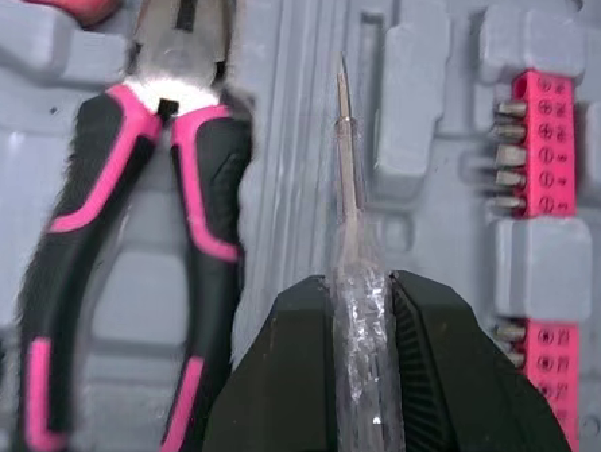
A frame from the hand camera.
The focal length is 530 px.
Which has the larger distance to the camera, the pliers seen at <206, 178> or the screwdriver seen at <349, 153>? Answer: the pliers
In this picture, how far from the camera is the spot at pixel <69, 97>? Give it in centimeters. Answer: about 15.7 cm
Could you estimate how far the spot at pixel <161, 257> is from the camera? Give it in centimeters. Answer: about 15.2 cm
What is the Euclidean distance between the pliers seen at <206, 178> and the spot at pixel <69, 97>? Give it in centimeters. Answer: about 4.9 cm
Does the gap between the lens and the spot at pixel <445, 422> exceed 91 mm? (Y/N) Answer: N
